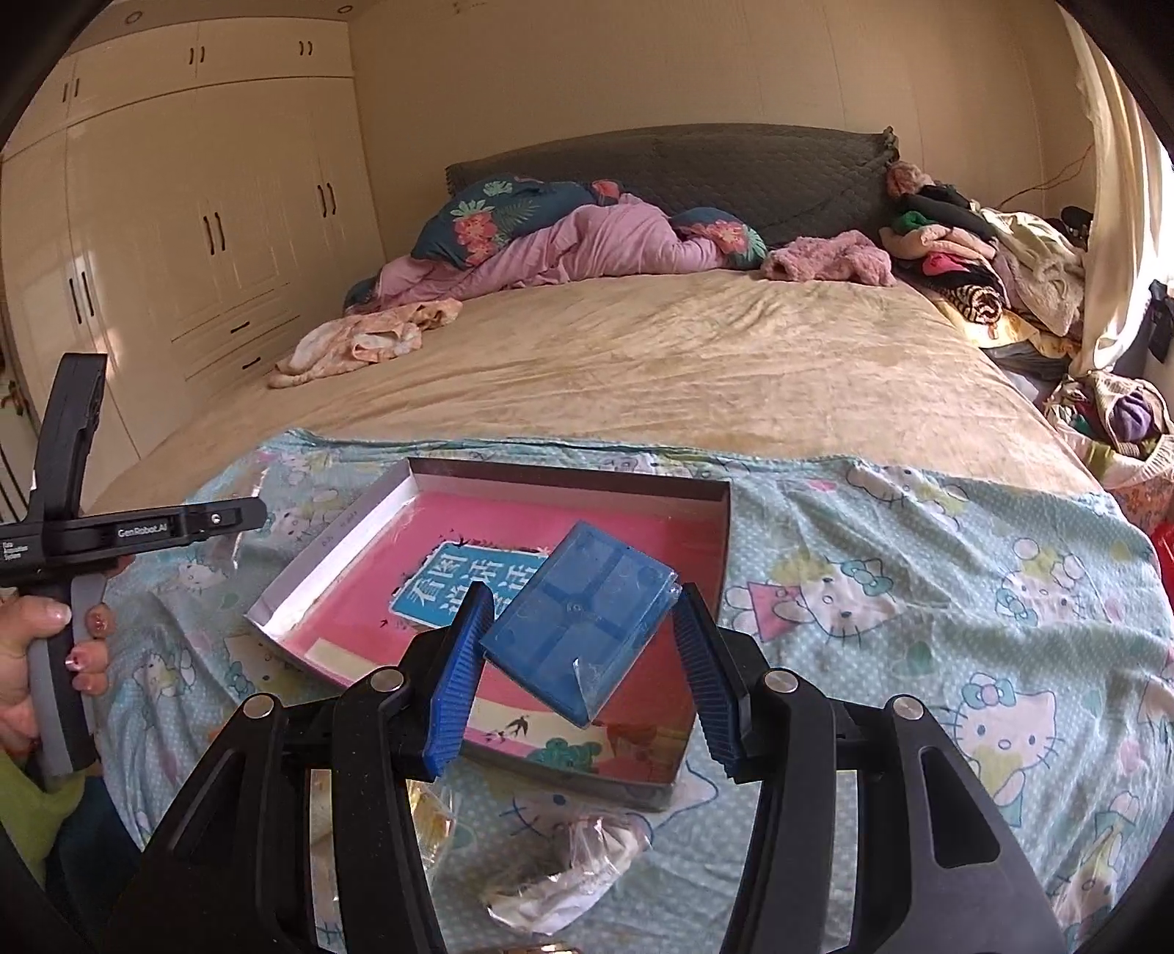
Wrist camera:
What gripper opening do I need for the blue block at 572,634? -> 3.3 centimetres
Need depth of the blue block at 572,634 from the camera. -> 10.2 centimetres
